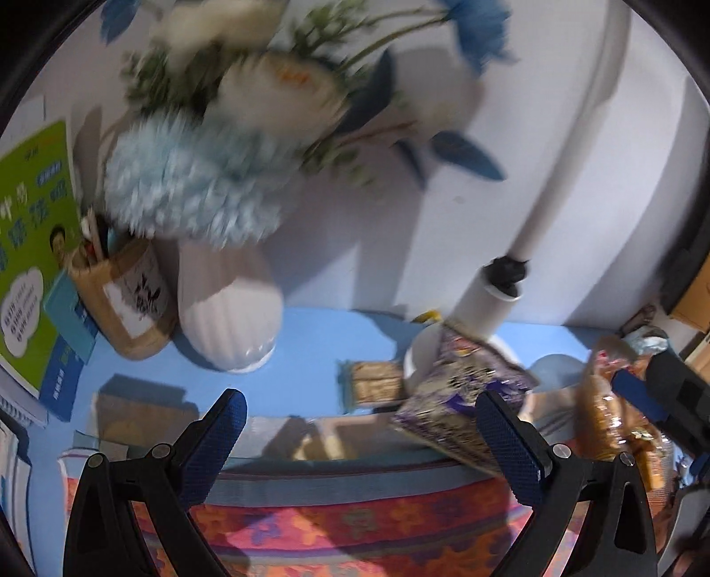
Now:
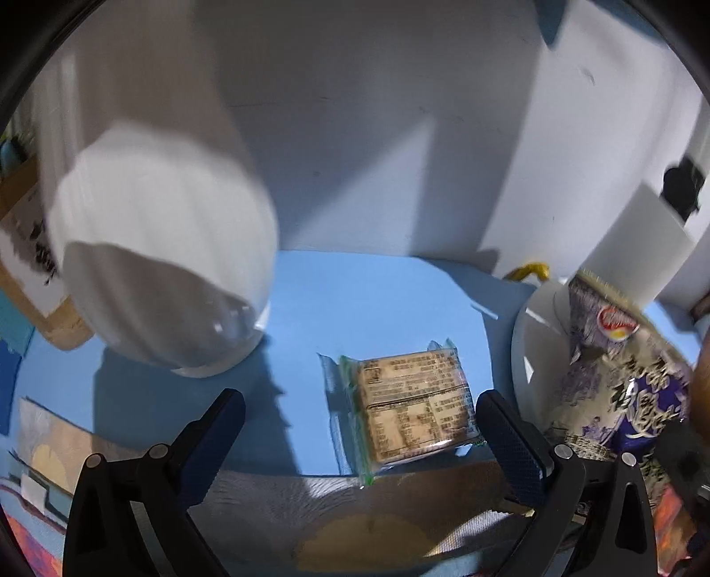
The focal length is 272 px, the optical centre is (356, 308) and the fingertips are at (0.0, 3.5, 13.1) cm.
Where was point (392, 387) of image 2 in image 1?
[366, 373]
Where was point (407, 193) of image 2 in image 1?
[347, 279]
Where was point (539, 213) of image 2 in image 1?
[429, 284]
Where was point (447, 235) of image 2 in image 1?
[372, 299]
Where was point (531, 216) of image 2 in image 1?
[424, 286]
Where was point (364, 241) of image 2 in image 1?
[324, 303]
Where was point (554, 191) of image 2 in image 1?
[438, 272]
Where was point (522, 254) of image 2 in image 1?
[424, 307]
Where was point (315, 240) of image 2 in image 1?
[296, 303]
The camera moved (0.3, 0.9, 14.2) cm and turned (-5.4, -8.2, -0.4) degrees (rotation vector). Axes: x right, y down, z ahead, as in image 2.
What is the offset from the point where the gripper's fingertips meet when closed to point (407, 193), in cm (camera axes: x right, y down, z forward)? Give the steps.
Match in image 1: (347, 279)
Lens distortion: too large to triangulate
Depth ≈ 15.1 cm
Right of the camera ≈ 3.1 cm
Down from the camera ≈ -6.9 cm
From the fingertips = (right, down, depth) − fingertips = (3.1, -6.9, 15.1) − (0.0, 3.5, 13.1) = (3.1, -10.4, 2.0) cm
If I closed now, would that point be between the fingertips? no
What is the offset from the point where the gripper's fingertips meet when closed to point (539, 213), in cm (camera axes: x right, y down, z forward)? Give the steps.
Match in image 1: (429, 284)
Lens distortion: too large to triangulate
Depth ≈ 15.1 cm
Right of the camera ≈ 13.0 cm
Down from the camera ≈ -6.7 cm
From the fingertips = (right, down, depth) − fingertips = (13.0, -6.7, 15.1) − (0.0, 3.5, 13.1) = (13.0, -10.2, 2.0) cm
If I closed now, would that point be between the fingertips? no
